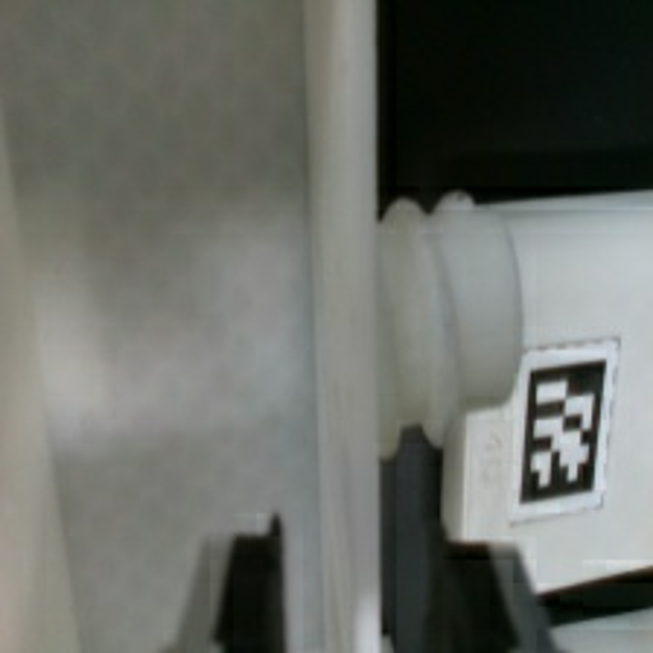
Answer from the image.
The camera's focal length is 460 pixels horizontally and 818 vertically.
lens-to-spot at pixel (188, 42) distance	4 inches
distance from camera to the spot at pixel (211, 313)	4 inches
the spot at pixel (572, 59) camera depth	4 inches
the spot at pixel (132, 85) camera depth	4 inches
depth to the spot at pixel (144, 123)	4 inches
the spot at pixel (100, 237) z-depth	4 inches
